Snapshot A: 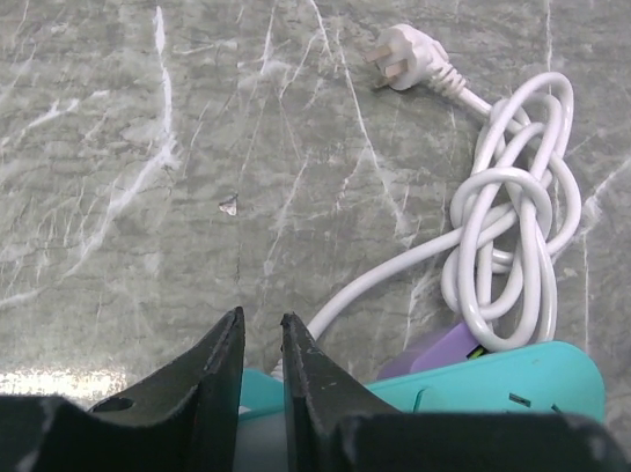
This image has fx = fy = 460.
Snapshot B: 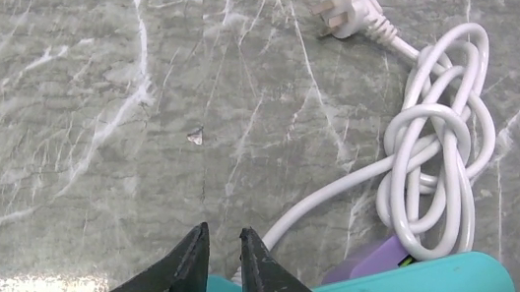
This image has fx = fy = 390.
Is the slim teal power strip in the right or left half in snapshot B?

right

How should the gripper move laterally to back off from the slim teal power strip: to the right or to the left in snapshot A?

left

